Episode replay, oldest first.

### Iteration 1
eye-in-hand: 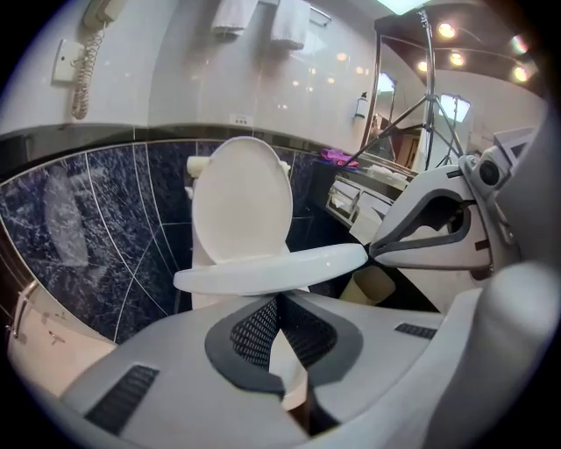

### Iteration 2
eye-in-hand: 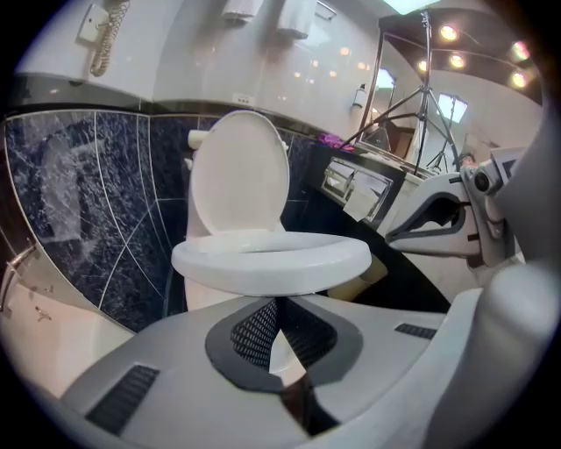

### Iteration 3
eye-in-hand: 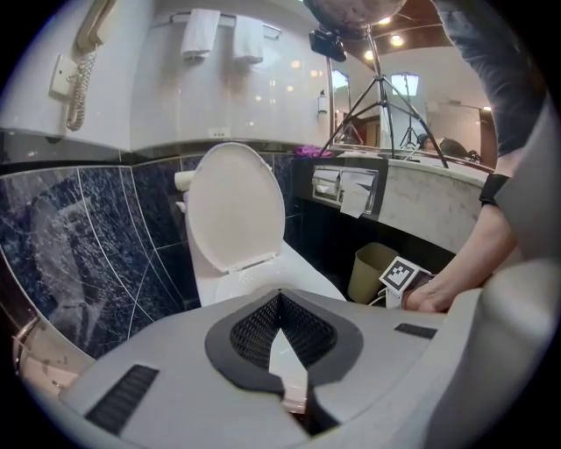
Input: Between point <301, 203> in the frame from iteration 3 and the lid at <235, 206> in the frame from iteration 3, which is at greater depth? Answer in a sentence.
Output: Point <301, 203> in the frame from iteration 3 sits farther back.
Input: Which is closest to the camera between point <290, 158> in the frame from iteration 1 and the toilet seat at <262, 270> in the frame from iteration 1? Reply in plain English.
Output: Should be the toilet seat at <262, 270> in the frame from iteration 1.
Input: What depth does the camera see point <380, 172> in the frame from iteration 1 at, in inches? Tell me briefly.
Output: Close to 22.7 inches.
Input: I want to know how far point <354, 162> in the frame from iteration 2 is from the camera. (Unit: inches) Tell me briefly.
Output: About 18.0 inches.
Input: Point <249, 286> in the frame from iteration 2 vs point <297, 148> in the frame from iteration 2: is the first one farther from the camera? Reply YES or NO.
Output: NO
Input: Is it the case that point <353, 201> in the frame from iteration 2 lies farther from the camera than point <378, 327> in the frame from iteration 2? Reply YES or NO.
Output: YES
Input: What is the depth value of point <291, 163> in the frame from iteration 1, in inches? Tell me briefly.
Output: Looks like 25.6 inches.
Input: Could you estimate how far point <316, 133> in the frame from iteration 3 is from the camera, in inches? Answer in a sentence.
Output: The depth is 30.0 inches.
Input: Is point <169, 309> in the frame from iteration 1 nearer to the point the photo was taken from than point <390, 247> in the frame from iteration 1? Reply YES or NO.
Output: NO
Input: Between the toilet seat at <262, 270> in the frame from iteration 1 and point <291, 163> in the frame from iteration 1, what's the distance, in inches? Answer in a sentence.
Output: I get 26.2 inches.
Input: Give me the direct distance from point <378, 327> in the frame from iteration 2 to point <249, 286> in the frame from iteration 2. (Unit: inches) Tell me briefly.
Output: 3.3 inches or so.
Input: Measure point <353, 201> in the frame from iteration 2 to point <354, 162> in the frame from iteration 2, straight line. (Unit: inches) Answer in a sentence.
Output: I'd say 6.1 inches.
